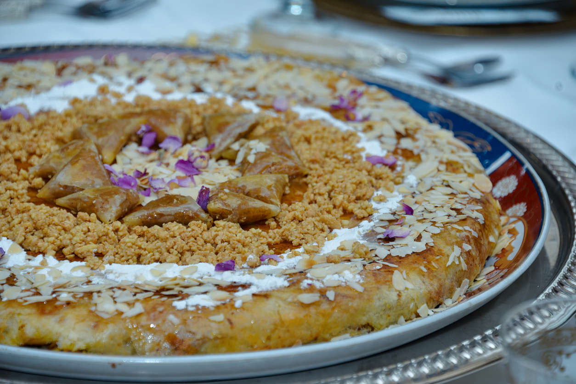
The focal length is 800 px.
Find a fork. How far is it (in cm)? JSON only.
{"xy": [362, 53], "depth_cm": 56.1}
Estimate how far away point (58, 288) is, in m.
0.31
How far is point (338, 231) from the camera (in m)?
0.34
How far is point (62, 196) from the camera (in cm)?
35.4
